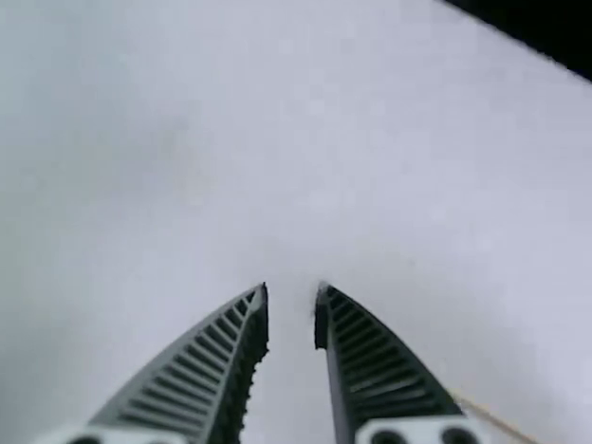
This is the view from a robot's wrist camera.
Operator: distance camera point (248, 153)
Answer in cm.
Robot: about 26.2 centimetres
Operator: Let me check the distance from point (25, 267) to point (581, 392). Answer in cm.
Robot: about 33.6 centimetres
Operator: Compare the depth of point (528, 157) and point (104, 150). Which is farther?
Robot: point (528, 157)
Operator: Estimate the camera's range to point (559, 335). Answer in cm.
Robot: about 27.3 centimetres
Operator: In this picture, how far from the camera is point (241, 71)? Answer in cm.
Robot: about 26.8 centimetres
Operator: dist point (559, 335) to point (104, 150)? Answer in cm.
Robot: about 29.6 centimetres
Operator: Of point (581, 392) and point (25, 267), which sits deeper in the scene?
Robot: point (581, 392)
